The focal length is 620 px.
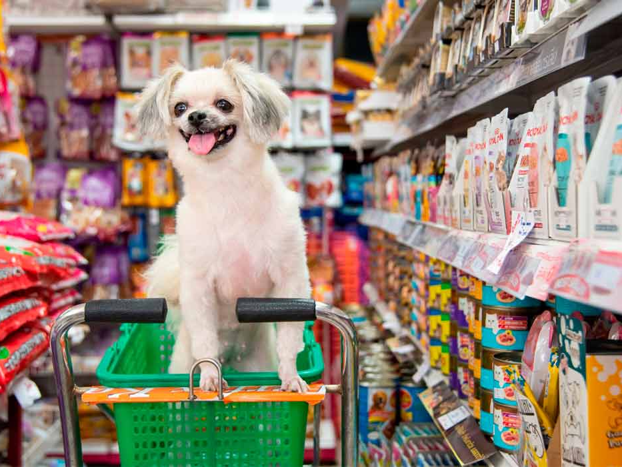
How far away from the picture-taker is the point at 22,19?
427cm

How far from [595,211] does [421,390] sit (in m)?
1.74

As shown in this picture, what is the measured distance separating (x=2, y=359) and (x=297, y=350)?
939 millimetres

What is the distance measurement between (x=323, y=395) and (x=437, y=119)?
3.99 feet

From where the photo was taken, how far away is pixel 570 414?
109cm

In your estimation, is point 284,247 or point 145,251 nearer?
point 284,247

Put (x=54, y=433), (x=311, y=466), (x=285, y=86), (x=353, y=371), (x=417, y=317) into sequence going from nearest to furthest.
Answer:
(x=353, y=371), (x=311, y=466), (x=417, y=317), (x=54, y=433), (x=285, y=86)

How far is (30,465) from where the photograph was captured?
2.58 metres

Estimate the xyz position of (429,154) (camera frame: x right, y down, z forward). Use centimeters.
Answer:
(46, -31, 243)

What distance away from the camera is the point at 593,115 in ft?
3.68

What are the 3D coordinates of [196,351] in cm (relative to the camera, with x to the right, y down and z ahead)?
(-31, 32, 168)

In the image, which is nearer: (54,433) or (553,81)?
(553,81)

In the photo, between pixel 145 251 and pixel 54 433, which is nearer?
pixel 54 433

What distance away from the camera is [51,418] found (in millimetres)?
3238

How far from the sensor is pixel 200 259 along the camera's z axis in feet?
5.62

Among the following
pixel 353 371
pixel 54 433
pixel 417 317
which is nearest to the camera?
pixel 353 371

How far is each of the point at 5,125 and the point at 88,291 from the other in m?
1.76

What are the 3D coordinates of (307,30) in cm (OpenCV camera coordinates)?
(-3, -144, 441)

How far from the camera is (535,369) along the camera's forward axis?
4.28 feet

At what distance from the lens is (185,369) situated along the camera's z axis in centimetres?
183

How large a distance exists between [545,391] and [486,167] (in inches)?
23.7

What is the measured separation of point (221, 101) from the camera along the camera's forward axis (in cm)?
180

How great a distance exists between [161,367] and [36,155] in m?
2.94
